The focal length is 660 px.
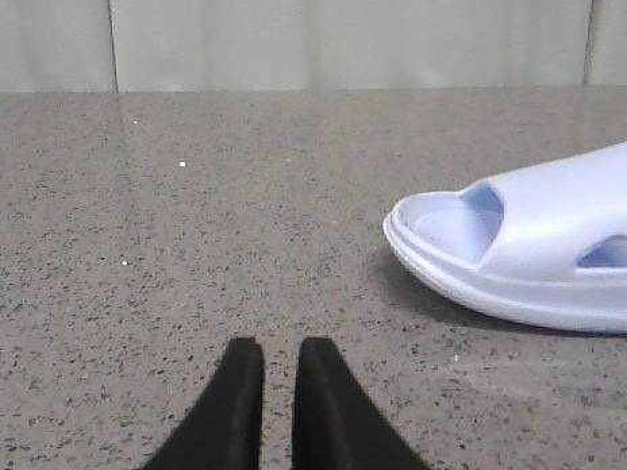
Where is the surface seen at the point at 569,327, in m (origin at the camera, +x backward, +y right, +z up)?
(-0.277, 0.102, -0.037)

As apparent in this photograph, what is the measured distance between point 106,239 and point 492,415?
0.700 ft

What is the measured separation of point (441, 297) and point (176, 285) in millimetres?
121

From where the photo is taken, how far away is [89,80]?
0.603 metres

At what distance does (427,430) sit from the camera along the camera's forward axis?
0.756 feet

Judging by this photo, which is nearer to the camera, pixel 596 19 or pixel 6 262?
pixel 6 262

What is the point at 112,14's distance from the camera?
1.890 feet

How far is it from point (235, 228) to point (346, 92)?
0.944 feet

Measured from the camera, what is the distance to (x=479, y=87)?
0.625m

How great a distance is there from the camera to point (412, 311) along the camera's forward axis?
29.3 centimetres

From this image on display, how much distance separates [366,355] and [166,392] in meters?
0.078

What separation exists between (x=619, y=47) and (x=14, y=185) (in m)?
0.525

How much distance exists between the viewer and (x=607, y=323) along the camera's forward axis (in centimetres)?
27.6

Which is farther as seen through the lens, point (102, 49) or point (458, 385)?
point (102, 49)

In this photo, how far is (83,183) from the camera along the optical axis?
1.377 ft

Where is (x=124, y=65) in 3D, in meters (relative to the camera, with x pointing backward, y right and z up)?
(-0.598, -0.173, 0.156)

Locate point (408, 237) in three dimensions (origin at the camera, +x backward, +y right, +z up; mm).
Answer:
(-285, 40, -1)

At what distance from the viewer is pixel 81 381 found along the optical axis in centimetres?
24.9

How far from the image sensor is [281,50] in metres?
0.603

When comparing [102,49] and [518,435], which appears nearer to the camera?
[518,435]

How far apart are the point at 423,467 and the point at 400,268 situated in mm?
249

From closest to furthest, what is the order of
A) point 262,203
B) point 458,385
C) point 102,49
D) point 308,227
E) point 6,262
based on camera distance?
point 458,385 → point 6,262 → point 308,227 → point 262,203 → point 102,49

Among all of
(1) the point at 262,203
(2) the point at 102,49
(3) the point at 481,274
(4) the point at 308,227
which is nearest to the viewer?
(3) the point at 481,274
